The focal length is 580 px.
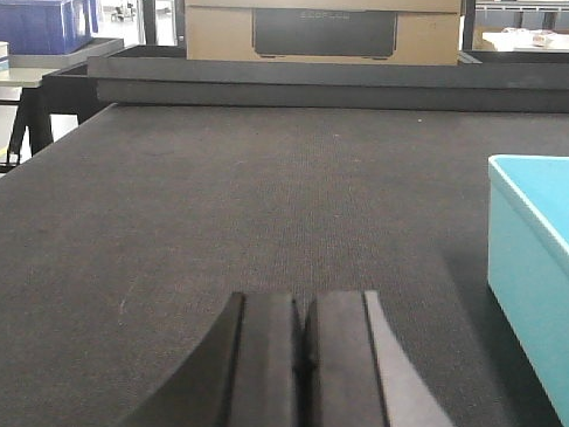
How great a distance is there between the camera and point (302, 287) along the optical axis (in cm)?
44.9

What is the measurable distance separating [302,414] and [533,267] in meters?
0.304

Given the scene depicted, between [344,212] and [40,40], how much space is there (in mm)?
1312

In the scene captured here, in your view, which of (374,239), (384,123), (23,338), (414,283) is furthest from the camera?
(384,123)

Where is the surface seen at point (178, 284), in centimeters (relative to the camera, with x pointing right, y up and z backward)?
(-8.1, -5.4, -44.9)

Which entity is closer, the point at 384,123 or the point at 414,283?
the point at 414,283

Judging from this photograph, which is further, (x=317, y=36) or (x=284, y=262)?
(x=317, y=36)

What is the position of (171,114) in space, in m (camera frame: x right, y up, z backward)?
(-0.187, 0.164, -0.943)

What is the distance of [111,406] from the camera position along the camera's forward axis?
0.334 meters

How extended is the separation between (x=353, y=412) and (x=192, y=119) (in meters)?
0.865

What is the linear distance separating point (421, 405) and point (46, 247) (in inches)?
19.11

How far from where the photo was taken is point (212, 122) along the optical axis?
2.933 feet

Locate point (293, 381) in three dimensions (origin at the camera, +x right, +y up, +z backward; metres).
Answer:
(0.001, -0.023, -0.083)

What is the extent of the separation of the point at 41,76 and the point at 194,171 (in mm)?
923

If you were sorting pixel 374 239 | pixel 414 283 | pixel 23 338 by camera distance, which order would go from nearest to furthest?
1. pixel 23 338
2. pixel 414 283
3. pixel 374 239

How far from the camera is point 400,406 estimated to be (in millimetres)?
78

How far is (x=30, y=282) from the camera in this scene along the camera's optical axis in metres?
0.456

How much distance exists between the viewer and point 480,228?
21.50 inches

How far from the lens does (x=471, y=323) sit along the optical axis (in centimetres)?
40.7

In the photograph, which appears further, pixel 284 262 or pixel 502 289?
pixel 284 262

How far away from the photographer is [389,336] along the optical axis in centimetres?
9.4

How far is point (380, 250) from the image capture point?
50.3cm

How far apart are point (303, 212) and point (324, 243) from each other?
0.233 feet
